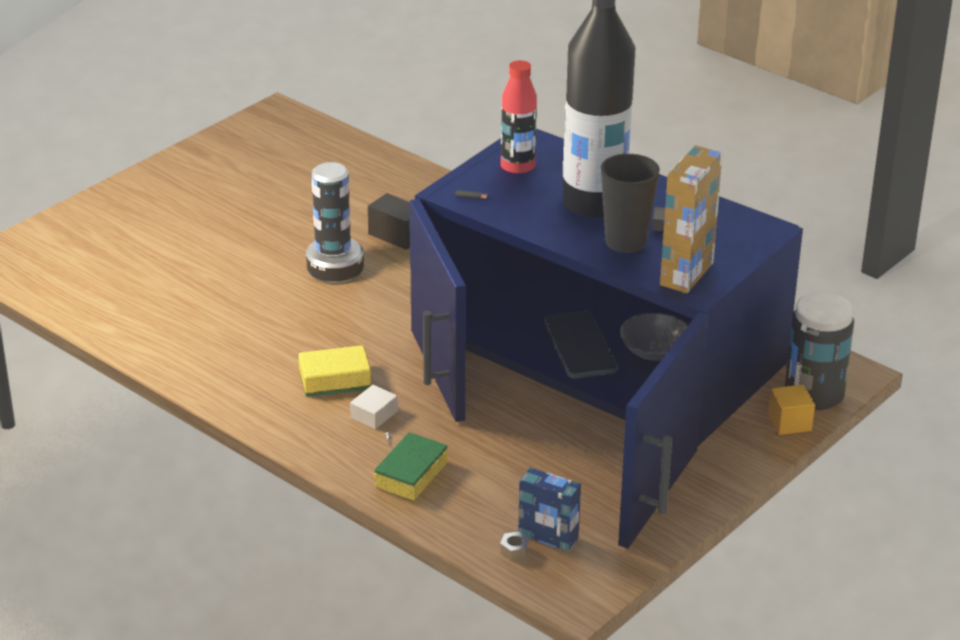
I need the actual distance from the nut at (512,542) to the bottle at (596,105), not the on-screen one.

That's roughly 0.58 meters.

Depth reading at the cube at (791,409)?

About 2.75 meters from the camera.

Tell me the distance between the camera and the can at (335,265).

It's about 3.04 meters away.

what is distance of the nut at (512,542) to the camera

The depth is 2.58 meters.

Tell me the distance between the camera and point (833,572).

That's 3.72 meters.

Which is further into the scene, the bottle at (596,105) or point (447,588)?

Point (447,588), it's more distant.

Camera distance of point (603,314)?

2.97 meters from the camera.

